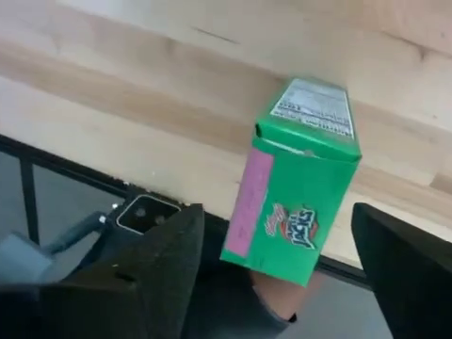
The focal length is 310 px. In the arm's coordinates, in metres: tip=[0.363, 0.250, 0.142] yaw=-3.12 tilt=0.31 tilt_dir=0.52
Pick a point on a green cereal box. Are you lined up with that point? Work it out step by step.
Green cereal box: at (300, 188)
Spot straight below the gripper: (295, 190)
Gap right in the image ≈ 0.003 m
Gap up in the image ≈ 0.001 m
Image right, in the arm's axes = (cos(yaw), sin(yaw)) = (cos(-3.12), sin(-3.12)) = (-1.000, -0.022)
Image up, in the arm's axes = (-sin(yaw), cos(yaw)) = (0.022, -1.000)
Move = gap right · image right + gap up · image up = 0.003 · (-1.000, -0.022) + 0.001 · (0.022, -1.000) = (-0.003, -0.001) m
New position = tip + move = (0.363, 0.250) + (-0.003, -0.001) = (0.360, 0.249) m
Distance to move = √((-0.003)² + (-0.001)²) = 0.003 m
Lined up (within 0.02 m)? 0.003 < 0.02, so yes
